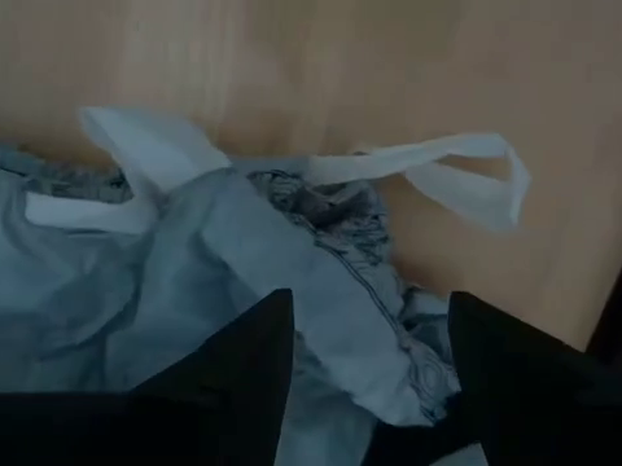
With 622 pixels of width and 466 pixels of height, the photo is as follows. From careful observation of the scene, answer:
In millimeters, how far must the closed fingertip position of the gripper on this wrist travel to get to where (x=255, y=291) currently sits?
45

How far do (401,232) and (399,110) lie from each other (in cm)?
5.5

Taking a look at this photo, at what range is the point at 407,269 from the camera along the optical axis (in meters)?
0.201

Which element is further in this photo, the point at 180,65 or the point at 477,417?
the point at 180,65

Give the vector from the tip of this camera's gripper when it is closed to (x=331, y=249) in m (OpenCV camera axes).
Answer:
(-0.007, -0.014, 0.041)

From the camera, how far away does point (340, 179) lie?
0.577 feet

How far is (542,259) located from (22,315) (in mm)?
228

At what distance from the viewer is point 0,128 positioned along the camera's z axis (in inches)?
6.61

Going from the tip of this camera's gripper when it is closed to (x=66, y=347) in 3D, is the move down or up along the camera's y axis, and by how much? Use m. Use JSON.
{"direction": "down", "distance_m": 0.022}

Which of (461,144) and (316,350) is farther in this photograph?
(461,144)

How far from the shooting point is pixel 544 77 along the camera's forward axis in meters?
0.184

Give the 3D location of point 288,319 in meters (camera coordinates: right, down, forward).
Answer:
(-0.005, 0.019, 0.090)

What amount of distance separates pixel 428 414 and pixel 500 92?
0.140 m

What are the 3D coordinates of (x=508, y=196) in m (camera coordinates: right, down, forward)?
(0.081, -0.015, 0.168)

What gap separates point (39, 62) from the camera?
0.536 ft

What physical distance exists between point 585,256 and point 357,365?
0.148 m

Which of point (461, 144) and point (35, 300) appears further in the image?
point (461, 144)

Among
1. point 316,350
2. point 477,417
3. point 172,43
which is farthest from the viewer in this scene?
point 172,43

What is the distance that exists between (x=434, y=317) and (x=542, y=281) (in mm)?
78

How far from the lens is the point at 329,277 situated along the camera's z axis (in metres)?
0.144

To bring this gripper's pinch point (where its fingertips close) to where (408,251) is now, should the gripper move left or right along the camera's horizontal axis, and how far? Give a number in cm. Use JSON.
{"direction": "right", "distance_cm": 3.2}

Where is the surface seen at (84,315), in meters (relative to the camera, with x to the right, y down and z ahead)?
(-0.082, 0.030, 0.154)

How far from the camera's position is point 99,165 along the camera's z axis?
0.572 feet

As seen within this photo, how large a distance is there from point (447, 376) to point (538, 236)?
3.68 inches

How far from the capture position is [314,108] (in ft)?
0.582

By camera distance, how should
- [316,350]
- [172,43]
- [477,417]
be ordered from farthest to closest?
[172,43]
[316,350]
[477,417]

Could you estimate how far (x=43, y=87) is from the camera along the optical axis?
0.166 metres
